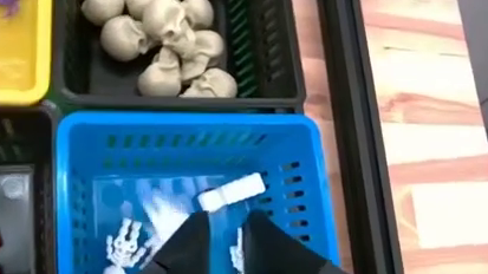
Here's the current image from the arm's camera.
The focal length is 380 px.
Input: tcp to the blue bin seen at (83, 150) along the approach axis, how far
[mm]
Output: 53 millimeters
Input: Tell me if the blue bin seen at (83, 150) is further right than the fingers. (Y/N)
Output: N
